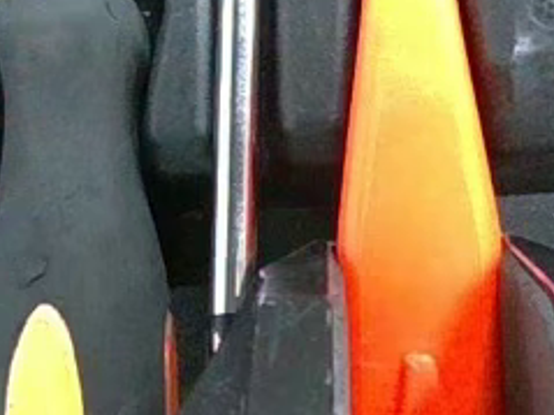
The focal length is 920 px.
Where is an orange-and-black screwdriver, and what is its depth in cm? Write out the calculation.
Pixel: (418, 226)
Opposite edges: (338, 230), (496, 226)
Size in pixels = √((496 - 338)² + (230 - 226)²) = 158 px
Real size ≈ 1.5 cm
Distance = focal length · real size / size in pixels = 920 · 1.5 / 158 = 8.7 cm
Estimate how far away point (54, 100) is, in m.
0.10
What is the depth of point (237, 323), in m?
0.08
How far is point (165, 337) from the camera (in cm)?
9.2
